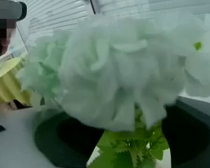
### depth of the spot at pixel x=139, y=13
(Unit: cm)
29.8

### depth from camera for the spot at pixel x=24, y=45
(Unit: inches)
47.6

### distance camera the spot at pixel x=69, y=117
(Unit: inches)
3.0

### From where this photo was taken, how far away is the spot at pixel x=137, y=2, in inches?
10.9

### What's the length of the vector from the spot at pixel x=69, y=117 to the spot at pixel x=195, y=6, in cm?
31.7

